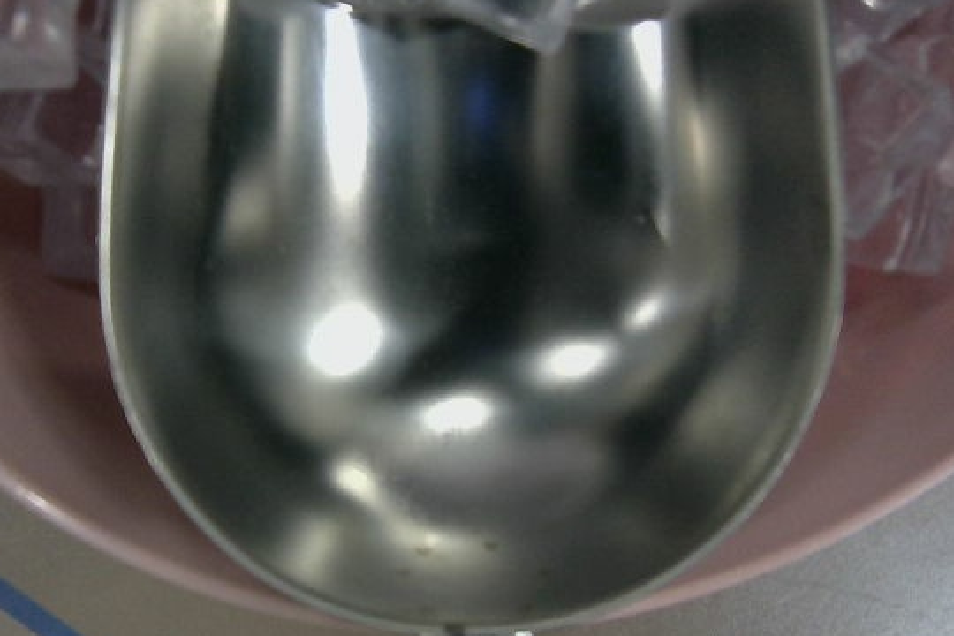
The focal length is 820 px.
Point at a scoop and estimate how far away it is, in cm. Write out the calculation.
Pixel: (472, 311)
Edges: (115, 374), (824, 374)
Apparent span = 824 − 115 = 709 px
Physical span ≈ 9.1 cm
Depth = focal length × physical span / apparent span = 820 × 9.1 / 709 = 10.5 cm
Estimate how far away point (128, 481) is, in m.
0.140
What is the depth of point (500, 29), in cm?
10.1
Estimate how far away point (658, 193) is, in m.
0.105
